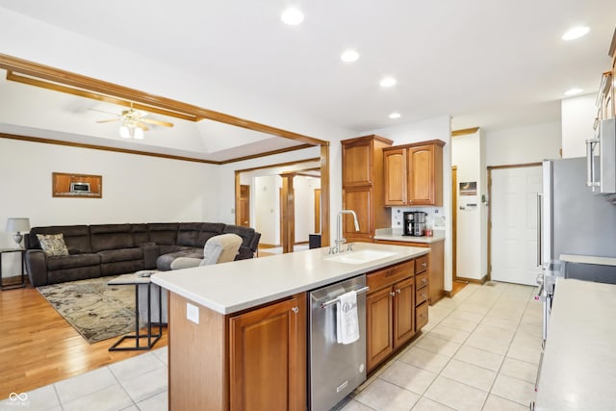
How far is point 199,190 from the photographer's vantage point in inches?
316

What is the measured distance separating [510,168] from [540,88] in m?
2.06

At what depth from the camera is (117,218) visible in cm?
656

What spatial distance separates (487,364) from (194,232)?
6266mm

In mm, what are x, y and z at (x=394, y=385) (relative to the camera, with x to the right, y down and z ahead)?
(647, 1352, 2199)

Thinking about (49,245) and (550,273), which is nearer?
(550,273)

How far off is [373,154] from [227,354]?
3735mm

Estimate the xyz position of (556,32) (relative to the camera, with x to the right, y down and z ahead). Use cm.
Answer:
(195, -136, 230)

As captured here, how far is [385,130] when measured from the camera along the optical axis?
5.05 metres

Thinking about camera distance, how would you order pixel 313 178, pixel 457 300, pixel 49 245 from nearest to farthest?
pixel 457 300, pixel 49 245, pixel 313 178

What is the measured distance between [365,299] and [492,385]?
3.94 feet

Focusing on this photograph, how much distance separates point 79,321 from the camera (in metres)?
3.39

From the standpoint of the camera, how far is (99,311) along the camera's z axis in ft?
12.1

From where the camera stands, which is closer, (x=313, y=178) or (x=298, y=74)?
(x=298, y=74)

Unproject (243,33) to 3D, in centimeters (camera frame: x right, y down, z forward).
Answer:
(-51, -136, 232)

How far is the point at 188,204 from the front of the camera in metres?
7.79

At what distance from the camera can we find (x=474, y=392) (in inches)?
83.6

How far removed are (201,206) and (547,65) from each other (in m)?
7.55

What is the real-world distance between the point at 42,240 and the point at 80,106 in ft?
7.89

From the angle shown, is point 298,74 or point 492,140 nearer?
point 298,74

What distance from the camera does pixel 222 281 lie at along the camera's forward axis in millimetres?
1679

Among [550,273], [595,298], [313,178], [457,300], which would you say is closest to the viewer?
[595,298]

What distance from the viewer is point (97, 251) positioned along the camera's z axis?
19.1ft
